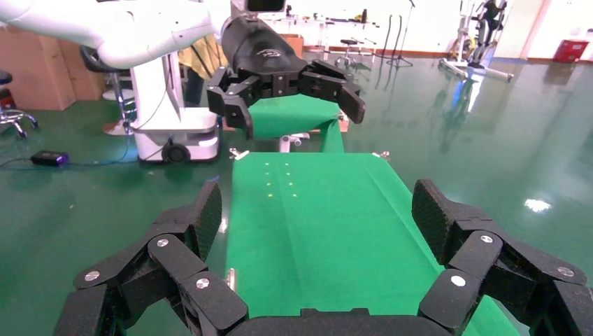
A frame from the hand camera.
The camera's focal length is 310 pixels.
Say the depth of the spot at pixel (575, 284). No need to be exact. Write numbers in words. eight centimetres
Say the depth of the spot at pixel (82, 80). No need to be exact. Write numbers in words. two hundred fifty-eight centimetres
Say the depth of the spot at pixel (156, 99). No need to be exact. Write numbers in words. one hundred seventy-one centimetres
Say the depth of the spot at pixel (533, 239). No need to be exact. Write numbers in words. one hundred forty-six centimetres
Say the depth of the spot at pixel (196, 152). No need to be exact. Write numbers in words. one hundred eighty-seven centimetres
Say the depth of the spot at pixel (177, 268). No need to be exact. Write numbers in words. nine centimetres
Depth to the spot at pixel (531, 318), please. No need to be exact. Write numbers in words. nine centimetres
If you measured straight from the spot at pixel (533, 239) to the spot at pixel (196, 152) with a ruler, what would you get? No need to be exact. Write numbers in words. one hundred eighty-six centimetres
